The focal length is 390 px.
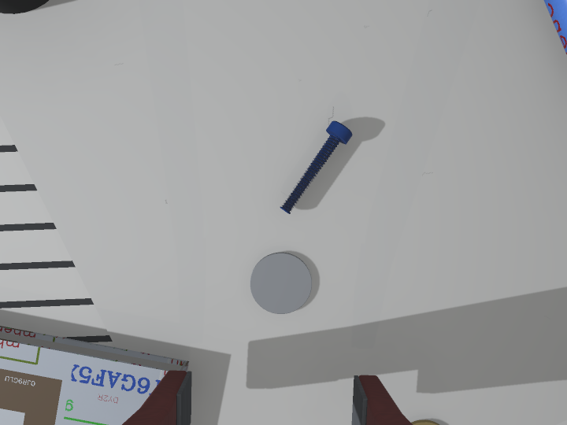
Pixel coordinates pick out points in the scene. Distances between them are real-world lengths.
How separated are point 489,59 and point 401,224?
0.073 meters

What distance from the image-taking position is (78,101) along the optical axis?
0.494 ft

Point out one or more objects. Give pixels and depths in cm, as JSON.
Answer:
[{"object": "coin", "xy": [280, 282], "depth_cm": 15.4}, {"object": "bolt", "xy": [319, 161], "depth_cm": 14.7}]

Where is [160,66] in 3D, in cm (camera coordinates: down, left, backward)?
(-5.7, 4.8, -15.0)

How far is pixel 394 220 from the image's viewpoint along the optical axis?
6.10 inches

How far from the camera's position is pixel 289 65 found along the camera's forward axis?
151 mm

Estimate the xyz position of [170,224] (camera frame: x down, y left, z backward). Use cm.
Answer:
(0.5, 4.5, -15.4)

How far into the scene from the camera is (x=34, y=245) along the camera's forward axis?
0.155 meters

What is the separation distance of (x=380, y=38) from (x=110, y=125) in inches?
4.35

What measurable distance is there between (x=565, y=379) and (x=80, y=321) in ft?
0.657

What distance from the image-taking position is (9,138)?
5.98 inches

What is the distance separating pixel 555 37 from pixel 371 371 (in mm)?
151

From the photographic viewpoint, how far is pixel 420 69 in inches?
5.95

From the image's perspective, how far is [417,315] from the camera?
0.517 ft

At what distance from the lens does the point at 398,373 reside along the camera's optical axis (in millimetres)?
159
